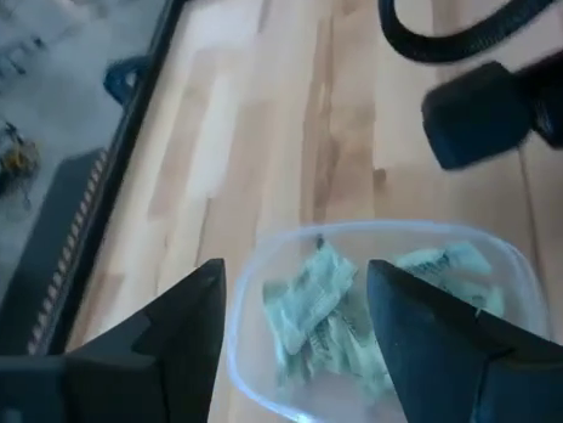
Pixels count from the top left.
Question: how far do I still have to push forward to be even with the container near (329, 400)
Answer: 7.0 cm more.

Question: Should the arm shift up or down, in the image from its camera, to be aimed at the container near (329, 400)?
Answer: Shift down, then it points at the container near (329, 400).

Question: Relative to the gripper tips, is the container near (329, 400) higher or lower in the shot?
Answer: The container near (329, 400) is lower in the shot.

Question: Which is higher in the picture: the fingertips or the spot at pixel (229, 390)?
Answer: In the picture, the fingertips appear higher than the spot at pixel (229, 390).

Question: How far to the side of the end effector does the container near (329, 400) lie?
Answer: For the container near (329, 400): 2.7 cm to the right.

